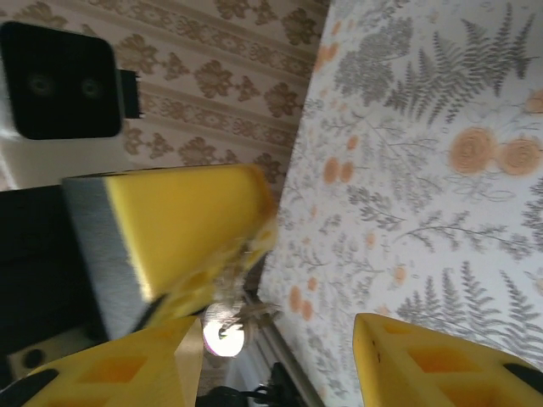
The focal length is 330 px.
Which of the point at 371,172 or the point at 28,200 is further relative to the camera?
the point at 371,172

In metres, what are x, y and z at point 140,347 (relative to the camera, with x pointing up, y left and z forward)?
(-0.031, 0.029, 0.072)

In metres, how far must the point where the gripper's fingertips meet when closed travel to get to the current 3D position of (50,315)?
0.083

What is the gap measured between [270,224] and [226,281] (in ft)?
0.097

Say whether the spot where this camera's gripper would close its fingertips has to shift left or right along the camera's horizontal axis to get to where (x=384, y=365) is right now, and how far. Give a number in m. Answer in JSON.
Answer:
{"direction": "right", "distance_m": 0.022}

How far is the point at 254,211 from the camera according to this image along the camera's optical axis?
0.277 ft

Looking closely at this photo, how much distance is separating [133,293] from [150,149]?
55.5 centimetres

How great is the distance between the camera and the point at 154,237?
0.082m

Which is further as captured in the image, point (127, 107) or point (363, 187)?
point (363, 187)

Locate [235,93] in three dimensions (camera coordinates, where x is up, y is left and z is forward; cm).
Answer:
(20.7, 7.3, 62.6)

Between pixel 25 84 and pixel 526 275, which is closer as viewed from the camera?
pixel 25 84

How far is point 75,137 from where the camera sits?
0.433ft

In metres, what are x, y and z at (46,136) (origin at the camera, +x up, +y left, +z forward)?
(0.025, 0.086, 0.124)

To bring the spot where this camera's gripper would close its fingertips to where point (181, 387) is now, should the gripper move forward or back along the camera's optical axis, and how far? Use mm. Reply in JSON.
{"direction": "back", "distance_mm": 19}

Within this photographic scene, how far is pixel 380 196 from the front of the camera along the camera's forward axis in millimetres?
370

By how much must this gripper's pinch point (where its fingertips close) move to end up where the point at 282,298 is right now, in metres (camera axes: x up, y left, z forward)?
(-0.123, -0.012, 0.457)

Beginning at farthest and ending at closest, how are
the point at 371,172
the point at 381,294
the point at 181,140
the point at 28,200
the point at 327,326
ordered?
the point at 181,140
the point at 327,326
the point at 371,172
the point at 381,294
the point at 28,200

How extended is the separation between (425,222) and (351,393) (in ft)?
0.675

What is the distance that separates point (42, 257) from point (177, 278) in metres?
0.065

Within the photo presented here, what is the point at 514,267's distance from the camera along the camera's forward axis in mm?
229

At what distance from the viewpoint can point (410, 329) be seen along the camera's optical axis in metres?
0.077

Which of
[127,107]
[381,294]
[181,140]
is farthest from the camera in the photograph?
[181,140]

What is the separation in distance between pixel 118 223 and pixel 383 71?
1.304ft

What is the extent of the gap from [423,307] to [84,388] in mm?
295

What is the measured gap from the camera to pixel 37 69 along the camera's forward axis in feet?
0.395

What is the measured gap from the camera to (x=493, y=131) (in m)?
0.259

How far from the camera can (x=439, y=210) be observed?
0.969ft
